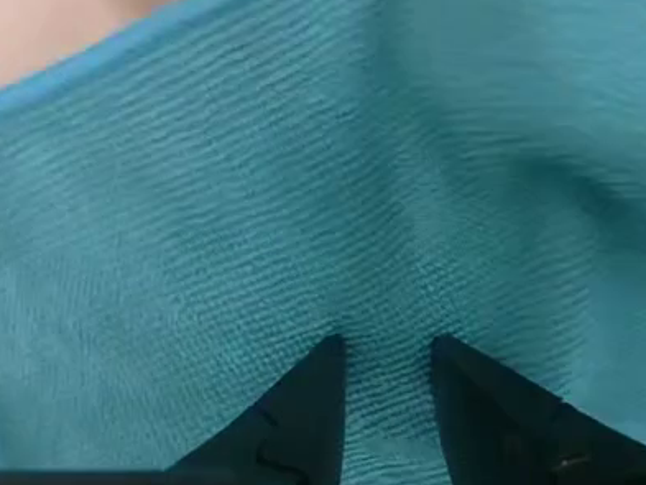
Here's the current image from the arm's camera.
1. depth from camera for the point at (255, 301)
~10.2 centimetres
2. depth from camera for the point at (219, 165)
~9.7 centimetres
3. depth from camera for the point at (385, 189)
~9.8 centimetres
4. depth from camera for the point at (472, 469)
~8.2 centimetres
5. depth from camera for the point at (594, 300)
~9.8 centimetres
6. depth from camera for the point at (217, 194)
~9.8 centimetres
